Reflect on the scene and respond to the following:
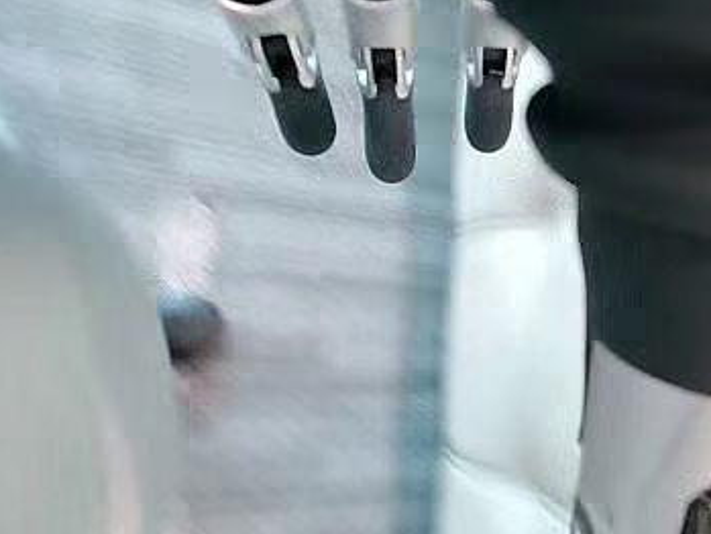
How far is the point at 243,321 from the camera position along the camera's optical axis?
1.948 feet

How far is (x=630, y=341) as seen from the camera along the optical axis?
59mm

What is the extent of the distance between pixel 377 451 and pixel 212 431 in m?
0.158

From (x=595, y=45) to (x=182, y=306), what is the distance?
0.555m

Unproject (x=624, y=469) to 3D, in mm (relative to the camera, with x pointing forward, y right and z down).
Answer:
(66, 31, 23)

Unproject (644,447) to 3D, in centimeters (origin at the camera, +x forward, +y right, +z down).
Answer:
(6.2, 3.2, 2.0)

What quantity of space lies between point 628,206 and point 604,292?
0.036 feet

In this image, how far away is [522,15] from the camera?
5.6 centimetres

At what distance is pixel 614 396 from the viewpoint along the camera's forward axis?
0.063m

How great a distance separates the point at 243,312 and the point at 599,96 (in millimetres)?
559

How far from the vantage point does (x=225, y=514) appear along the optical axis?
565 mm

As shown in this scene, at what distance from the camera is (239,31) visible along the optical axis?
0.146 m

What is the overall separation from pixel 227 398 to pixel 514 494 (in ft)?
0.939

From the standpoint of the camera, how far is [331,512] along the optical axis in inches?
23.36

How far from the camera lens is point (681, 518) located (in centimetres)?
6.4

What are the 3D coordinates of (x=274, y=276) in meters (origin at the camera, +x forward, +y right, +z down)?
(0.608, -0.075, 0.009)

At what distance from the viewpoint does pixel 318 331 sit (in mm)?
614
